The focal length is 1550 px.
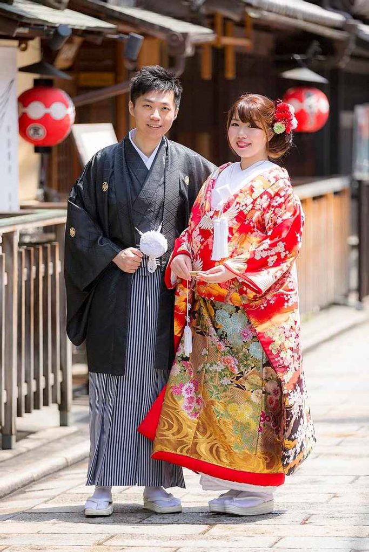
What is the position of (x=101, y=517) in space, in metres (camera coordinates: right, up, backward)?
(-0.39, -1.14, -7.35)

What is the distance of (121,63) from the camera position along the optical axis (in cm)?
1519

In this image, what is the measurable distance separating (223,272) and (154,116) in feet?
2.91

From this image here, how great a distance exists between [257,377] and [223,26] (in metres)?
9.82

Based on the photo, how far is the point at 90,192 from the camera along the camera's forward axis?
24.7 feet

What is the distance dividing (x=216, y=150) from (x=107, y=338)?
1149cm

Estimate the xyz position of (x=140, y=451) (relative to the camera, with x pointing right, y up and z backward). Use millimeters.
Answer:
(-207, -833, -7354)

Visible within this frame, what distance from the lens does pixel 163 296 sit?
748 centimetres

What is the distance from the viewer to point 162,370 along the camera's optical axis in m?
7.46

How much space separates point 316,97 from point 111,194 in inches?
373

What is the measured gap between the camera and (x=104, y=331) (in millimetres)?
7491

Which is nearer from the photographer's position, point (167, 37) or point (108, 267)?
point (108, 267)

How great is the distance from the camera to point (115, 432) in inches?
290

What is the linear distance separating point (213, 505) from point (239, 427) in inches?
17.5

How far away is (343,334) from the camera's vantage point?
1628 centimetres

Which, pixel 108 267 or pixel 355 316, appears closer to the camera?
pixel 108 267

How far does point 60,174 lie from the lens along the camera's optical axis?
1610 cm

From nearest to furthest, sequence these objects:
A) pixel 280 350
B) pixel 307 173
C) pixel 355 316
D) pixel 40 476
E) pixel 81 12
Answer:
pixel 280 350 < pixel 40 476 < pixel 81 12 < pixel 355 316 < pixel 307 173

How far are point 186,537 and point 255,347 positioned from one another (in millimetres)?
965

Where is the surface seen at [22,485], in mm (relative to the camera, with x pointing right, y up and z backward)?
(-882, -1142, -8450)

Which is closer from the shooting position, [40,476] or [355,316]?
[40,476]

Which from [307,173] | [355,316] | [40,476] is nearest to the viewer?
[40,476]

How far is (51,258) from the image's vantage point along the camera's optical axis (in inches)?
393
